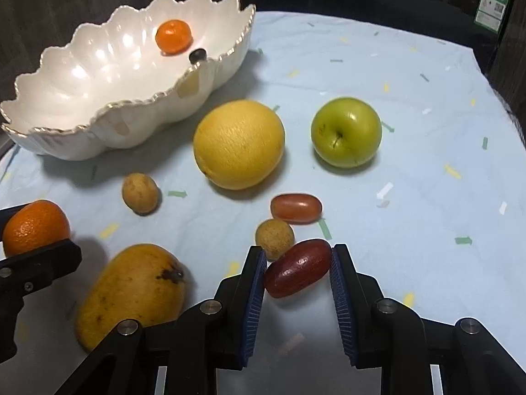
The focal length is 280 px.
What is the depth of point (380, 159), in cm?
20.0
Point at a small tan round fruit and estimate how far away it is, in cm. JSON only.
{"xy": [139, 187], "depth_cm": 16.0}
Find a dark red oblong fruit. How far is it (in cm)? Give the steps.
Position in the image: (306, 261)
Opposite edges: (287, 251), (309, 285)
Span in pixels = √((309 - 287)² + (285 - 251)²) = 40 px
True span ≈ 1.7 cm
Distance from the camera = focal length × true span / span in pixels = 280 × 1.7 / 40 = 11.9 cm
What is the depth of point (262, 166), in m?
0.16
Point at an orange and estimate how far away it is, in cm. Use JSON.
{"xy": [174, 34], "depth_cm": 27.8}
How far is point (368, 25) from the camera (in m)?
0.37
